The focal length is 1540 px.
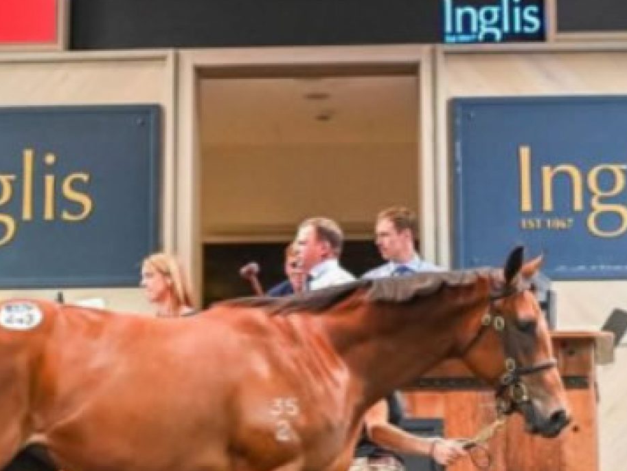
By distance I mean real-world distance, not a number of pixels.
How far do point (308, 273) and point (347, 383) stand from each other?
99 centimetres

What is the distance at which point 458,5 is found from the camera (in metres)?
7.72

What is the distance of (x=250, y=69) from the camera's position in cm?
772

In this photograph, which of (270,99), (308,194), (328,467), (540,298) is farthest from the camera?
(308,194)

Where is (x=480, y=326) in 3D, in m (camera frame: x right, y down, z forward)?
(0.52, 0.28, 4.83)

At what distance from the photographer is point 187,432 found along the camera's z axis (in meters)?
4.67

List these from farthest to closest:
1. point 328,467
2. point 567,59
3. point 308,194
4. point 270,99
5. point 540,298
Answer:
point 308,194 > point 270,99 > point 567,59 > point 540,298 > point 328,467

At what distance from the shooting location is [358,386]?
4.82m

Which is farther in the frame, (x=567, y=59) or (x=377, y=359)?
(x=567, y=59)

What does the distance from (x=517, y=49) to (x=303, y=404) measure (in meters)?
3.44

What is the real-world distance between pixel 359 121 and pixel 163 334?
5755 mm

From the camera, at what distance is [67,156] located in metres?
7.61

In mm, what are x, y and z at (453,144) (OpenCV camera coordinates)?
(685, -447, 7547)

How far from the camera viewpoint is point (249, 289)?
1169 cm

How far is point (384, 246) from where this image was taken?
5.64 metres

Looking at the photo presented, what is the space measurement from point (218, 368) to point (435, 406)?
1300mm

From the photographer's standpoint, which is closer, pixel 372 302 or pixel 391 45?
pixel 372 302

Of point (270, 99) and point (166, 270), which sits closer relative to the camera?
point (166, 270)

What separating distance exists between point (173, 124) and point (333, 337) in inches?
117

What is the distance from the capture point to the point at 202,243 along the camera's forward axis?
11.9 meters

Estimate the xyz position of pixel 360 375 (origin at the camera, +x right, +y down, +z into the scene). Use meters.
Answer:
(0.15, 0.44, 4.83)

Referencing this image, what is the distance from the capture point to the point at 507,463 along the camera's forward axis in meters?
5.65

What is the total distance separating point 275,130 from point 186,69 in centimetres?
309
